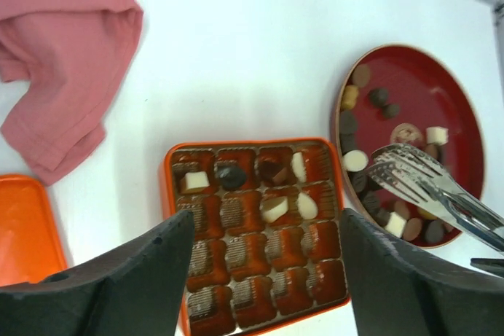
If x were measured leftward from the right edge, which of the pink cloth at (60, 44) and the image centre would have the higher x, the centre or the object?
the object
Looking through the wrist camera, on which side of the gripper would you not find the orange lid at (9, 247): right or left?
right
